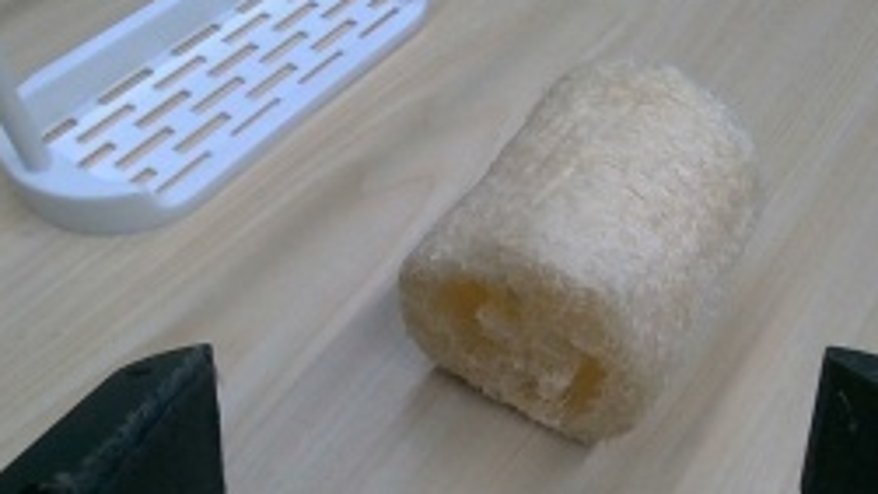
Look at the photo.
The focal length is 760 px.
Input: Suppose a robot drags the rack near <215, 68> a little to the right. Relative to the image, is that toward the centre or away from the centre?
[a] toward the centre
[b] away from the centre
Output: [a] toward the centre
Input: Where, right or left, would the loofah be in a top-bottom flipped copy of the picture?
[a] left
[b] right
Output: [b] right
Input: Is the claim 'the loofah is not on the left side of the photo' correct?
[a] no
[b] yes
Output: [b] yes
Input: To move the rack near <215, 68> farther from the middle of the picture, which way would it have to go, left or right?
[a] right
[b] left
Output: [b] left
